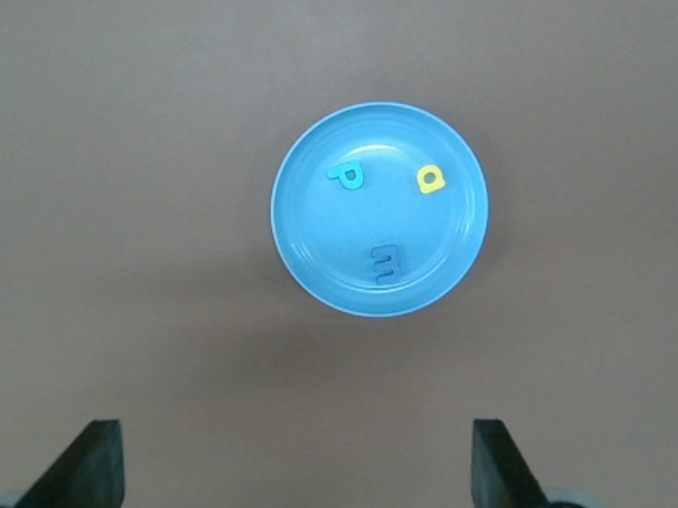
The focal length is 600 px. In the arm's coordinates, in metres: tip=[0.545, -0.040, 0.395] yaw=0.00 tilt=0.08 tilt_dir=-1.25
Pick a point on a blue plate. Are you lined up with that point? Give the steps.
Blue plate: pixel (381, 198)
Where the gripper would land: (315, 207)
Offset right in the image ≈ 0.062 m
Offset up in the image ≈ 0.006 m
Image right, in the arm's axes = (cos(yaw), sin(yaw)) = (cos(0.00), sin(0.00)) = (1.000, 0.000)
Image up, in the arm's axes = (-sin(yaw), cos(yaw)) = (0.000, 1.000)
Move = offset right · image right + offset up · image up = 0.062 · (1.000, 0.000) + 0.006 · (0.000, 1.000) = (0.062, 0.006) m
Target = tip + move = (0.545, -0.040) + (0.062, 0.006) = (0.607, -0.034) m
Distance to move = √(0.062² + 0.006²) = 0.062 m
Lined up (within 0.02 m)? 0.062 ≥ 0.02, so no
